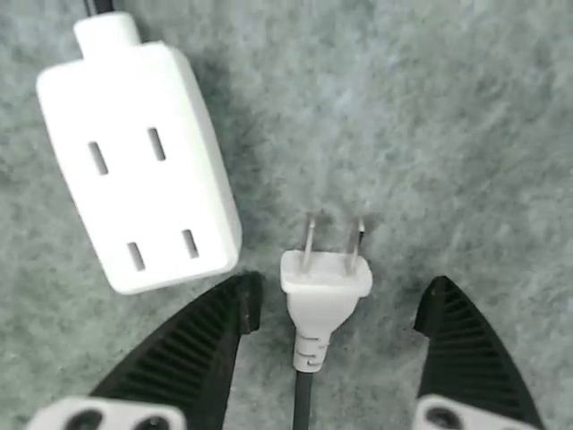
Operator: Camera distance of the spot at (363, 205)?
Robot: 112 millimetres.
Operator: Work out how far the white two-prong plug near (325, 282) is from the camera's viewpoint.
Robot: 108 millimetres.
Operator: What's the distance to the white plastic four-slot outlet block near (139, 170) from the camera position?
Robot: 84 millimetres.
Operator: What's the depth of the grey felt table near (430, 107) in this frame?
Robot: 103 millimetres.
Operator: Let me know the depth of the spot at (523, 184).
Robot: 113 millimetres.
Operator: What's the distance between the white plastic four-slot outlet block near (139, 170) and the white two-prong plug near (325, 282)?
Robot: 55 millimetres.
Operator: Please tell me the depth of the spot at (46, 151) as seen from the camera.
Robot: 99 millimetres.
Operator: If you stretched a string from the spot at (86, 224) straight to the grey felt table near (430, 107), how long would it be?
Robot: 86 millimetres.
